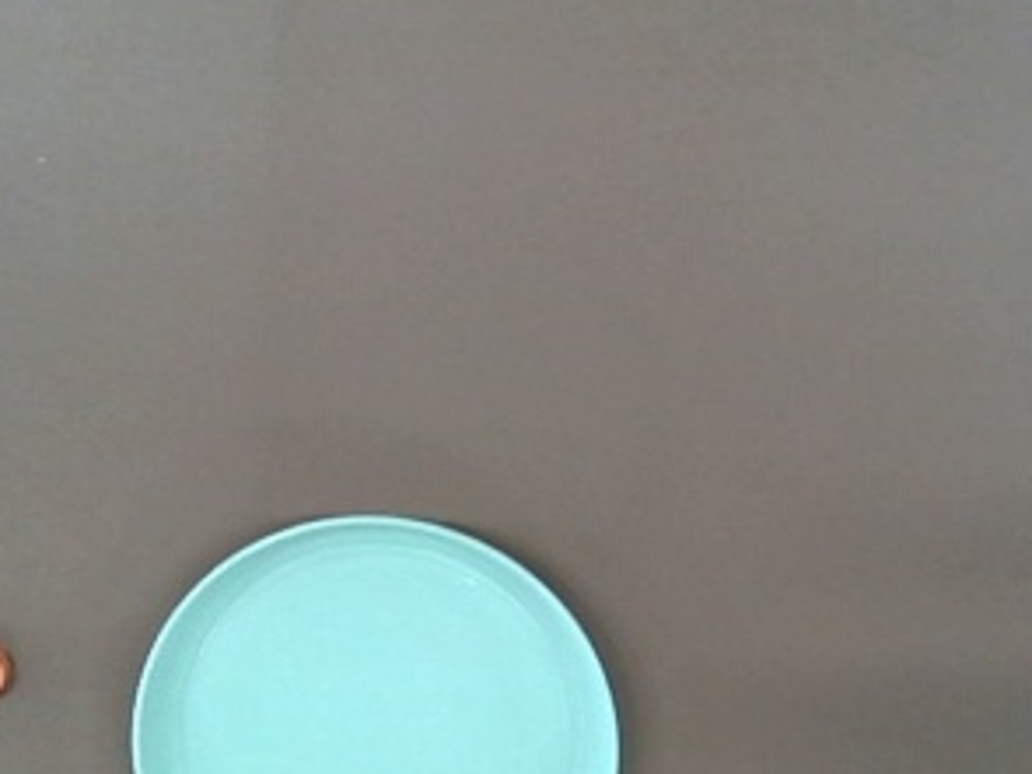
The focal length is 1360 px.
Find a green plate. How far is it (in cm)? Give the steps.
Pixel: (376, 744)
Edge pixels: (131, 747), (617, 747)
Size in pixels = 617 - 131 = 486 px
Physical size ~ 19.8 cm
Distance = focal length * physical size / size in pixels = 1360 * 19.8 / 486 = 55.4 cm
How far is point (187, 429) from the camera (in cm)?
55.7
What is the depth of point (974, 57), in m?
0.520
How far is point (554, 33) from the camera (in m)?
0.526
